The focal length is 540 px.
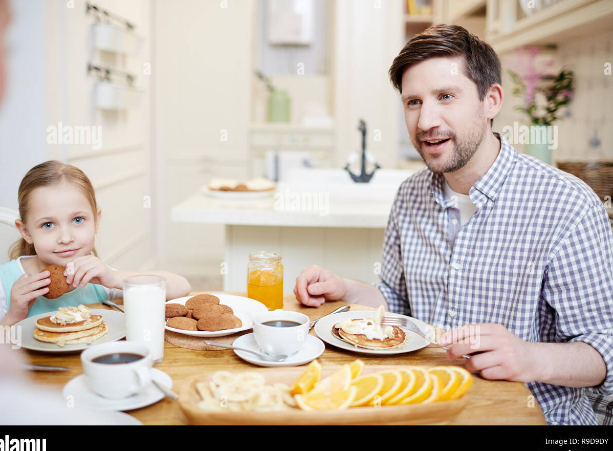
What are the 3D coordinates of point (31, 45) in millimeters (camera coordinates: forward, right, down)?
(2168, -1113, -730)

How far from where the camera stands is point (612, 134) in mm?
2186

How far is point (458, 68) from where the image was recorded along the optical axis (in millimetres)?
1230

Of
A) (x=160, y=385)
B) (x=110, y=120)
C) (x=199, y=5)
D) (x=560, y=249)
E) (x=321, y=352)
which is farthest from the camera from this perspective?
(x=199, y=5)

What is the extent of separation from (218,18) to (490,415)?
4304 mm

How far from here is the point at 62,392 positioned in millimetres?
721

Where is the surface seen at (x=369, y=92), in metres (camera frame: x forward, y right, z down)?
(4.54, 0.53, -1.12)

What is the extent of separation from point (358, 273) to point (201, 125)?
9.17 feet

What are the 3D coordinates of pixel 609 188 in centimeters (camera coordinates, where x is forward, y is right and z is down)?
(193, 108, -13)

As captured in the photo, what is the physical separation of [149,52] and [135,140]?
872 mm

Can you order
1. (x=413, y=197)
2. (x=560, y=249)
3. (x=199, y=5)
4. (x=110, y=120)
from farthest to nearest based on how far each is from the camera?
1. (x=199, y=5)
2. (x=110, y=120)
3. (x=413, y=197)
4. (x=560, y=249)

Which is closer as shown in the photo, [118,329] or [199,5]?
[118,329]

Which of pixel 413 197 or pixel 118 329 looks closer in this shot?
pixel 118 329

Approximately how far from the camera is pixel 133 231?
3.99 m

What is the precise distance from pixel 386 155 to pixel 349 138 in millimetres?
354

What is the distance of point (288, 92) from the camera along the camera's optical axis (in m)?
5.06

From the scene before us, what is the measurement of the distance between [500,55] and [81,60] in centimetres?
233

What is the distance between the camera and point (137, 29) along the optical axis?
3994mm

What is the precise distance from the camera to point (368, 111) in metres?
4.56

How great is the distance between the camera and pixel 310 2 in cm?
491

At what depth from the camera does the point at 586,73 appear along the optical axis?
246cm

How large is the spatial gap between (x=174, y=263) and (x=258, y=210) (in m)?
2.95

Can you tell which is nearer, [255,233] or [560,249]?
[560,249]
